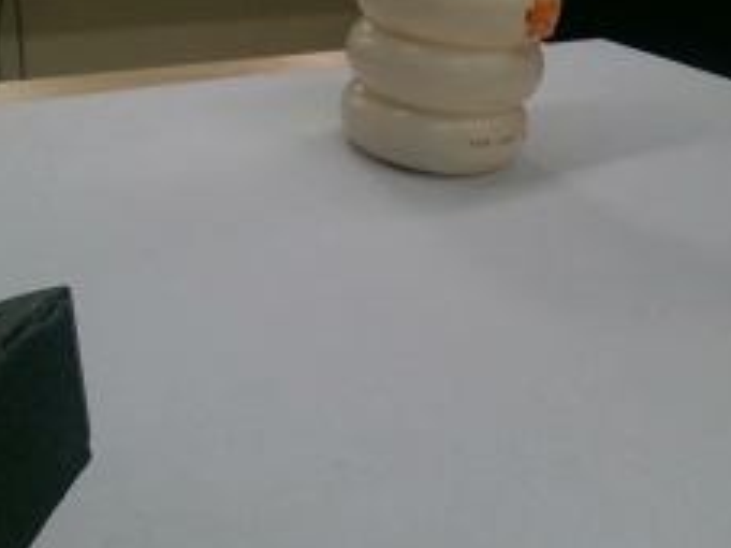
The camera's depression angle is 31 deg.
